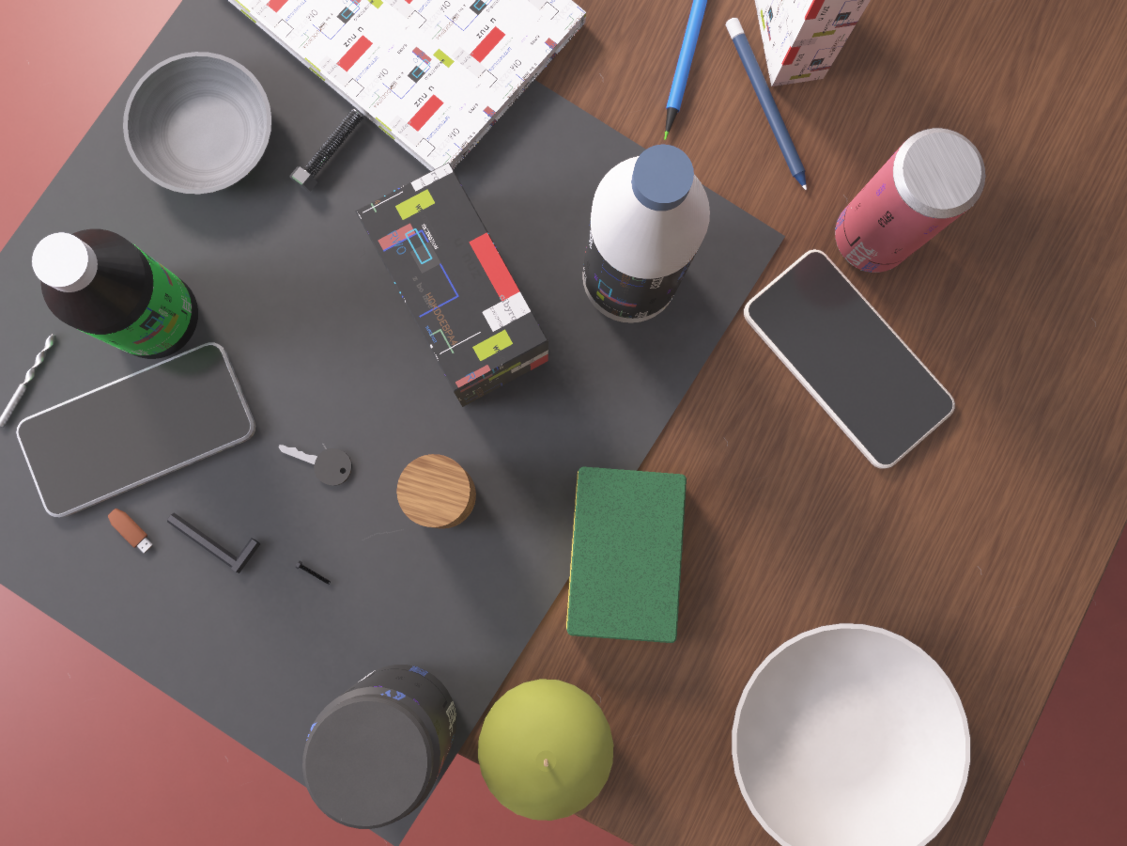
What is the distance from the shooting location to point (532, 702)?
65.5 centimetres

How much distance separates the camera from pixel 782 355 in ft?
2.42

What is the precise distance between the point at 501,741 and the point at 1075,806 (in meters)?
1.02

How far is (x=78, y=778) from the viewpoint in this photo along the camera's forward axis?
134.5cm

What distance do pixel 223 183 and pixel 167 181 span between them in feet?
0.12

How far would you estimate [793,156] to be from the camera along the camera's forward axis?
75.2 centimetres

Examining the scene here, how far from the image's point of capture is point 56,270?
595mm

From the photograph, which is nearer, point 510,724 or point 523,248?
point 510,724

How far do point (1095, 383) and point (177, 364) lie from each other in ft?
2.03

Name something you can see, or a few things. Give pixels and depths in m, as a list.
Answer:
- box [455,284]: 0.669 m

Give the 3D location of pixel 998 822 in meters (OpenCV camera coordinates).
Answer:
(0.540, 0.495, 1.360)

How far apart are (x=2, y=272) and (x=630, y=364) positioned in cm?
42.8

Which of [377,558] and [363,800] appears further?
[377,558]

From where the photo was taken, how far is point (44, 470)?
718 millimetres

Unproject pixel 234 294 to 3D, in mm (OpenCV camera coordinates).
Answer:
(-222, -87, 741)

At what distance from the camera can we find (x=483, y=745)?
660 millimetres

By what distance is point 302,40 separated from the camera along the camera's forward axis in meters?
0.74

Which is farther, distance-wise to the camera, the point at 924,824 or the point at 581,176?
the point at 581,176
